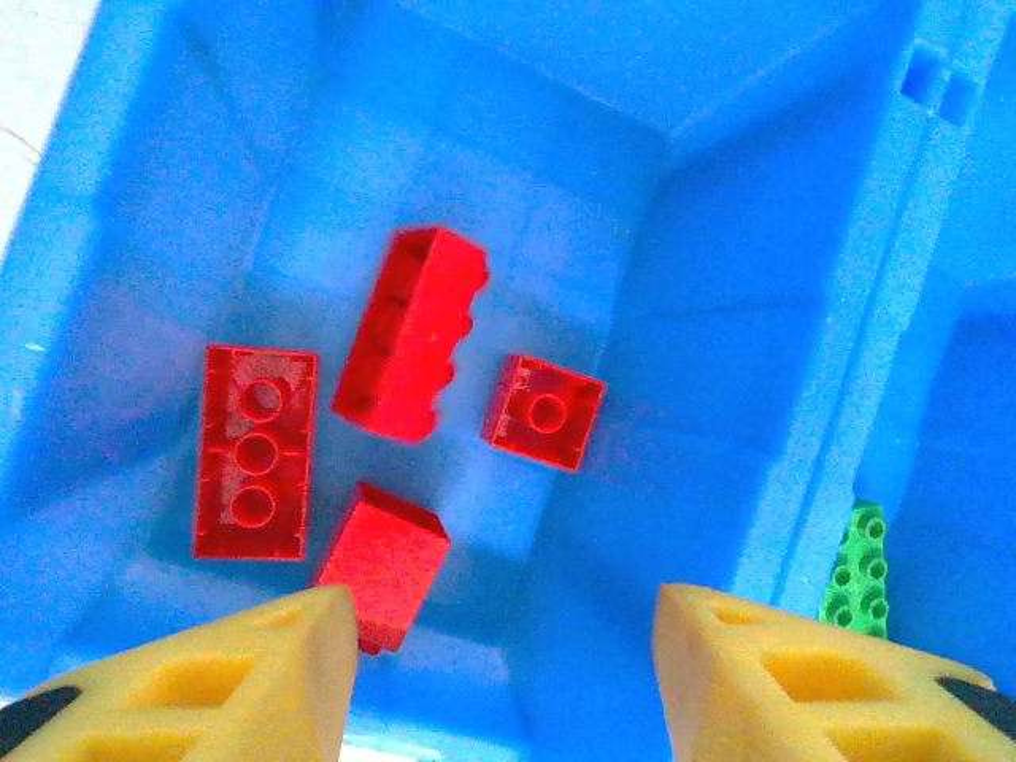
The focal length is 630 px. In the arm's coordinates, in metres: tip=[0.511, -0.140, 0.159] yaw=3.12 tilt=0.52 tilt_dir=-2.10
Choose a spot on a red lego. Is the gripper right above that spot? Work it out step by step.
Red lego: pixel (259, 389)
Spot straight below the gripper: (401, 482)
Offset right in the image: about -0.045 m
Offset up in the image: about 0.033 m
Image right, in the arm's axes = (cos(yaw), sin(yaw)) = (cos(3.12), sin(3.12)) = (-1.000, 0.022)
Image up, in the arm's axes = (-sin(yaw), cos(yaw)) = (-0.022, -1.000)
Move = offset right * image right + offset up * image up = -0.045 * (-1.000, 0.022) + 0.033 * (-0.022, -1.000) = (0.044, -0.034) m
New position = tip + move = (0.511, -0.140) + (0.044, -0.034) = (0.555, -0.174) m
Length of the move = sqrt(0.044^2 + (-0.034)^2) = 0.056 m
Lined up (within 0.02 m)? 0.056 >= 0.02, so no
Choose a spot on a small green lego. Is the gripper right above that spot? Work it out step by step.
Small green lego: pixel (854, 604)
Spot straight below the gripper: (401, 482)
Offset right in the image: about 0.173 m
Offset up in the image: about -0.054 m
Image right, in the arm's axes = (cos(yaw), sin(yaw)) = (cos(3.12), sin(3.12)) = (-1.000, 0.022)
Image up, in the arm's axes = (-sin(yaw), cos(yaw)) = (-0.022, -1.000)
Move = offset right * image right + offset up * image up = 0.173 * (-1.000, 0.022) + (-0.054) * (-0.022, -1.000) = (-0.172, 0.058) m
New position = tip + move = (0.511, -0.140) + (-0.172, 0.058) = (0.339, -0.082) m
Length of the move = sqrt((-0.172)^2 + 0.058^2) = 0.182 m
Lined up (within 0.02 m)? 0.182 >= 0.02, so no
